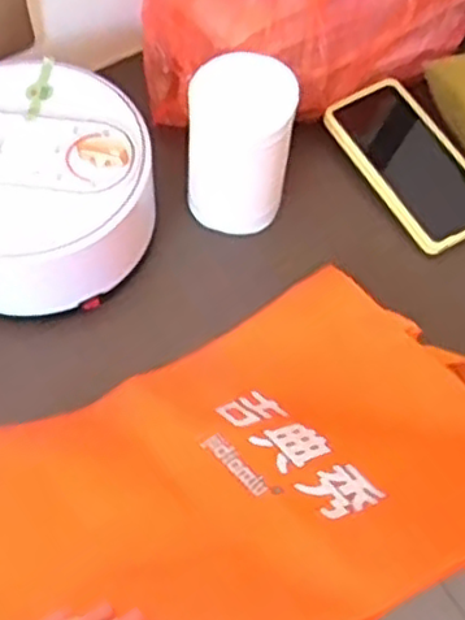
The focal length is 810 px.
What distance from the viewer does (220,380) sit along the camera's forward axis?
1.990ft

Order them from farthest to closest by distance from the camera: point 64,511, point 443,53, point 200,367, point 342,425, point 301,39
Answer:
point 443,53
point 301,39
point 200,367
point 342,425
point 64,511

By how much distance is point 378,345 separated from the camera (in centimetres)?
61.7

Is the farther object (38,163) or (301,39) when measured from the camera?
(301,39)

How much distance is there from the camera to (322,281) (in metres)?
0.654

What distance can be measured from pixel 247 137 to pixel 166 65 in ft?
0.441

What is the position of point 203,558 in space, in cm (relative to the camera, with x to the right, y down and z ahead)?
(-1.7, 14.8, 47.1)

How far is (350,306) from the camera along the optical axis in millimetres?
642

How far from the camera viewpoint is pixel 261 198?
0.685 m

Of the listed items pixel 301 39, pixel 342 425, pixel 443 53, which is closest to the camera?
pixel 342 425

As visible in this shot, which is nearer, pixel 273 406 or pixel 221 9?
pixel 273 406

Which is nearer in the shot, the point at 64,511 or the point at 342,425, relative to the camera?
the point at 64,511

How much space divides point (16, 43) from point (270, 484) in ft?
1.480

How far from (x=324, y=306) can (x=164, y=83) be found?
0.259m

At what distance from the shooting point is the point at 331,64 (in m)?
0.715

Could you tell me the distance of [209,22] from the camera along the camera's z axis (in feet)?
2.279

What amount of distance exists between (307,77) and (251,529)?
1.336ft

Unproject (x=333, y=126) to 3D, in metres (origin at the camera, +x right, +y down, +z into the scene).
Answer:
(0.089, -0.163, 0.749)

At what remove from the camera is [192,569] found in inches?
18.19

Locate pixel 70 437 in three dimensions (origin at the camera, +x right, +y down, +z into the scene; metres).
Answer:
(-0.115, 0.090, 0.563)

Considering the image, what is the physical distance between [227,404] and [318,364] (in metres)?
0.077

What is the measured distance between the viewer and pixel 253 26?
67.7 cm

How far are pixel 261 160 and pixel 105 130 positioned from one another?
0.412ft
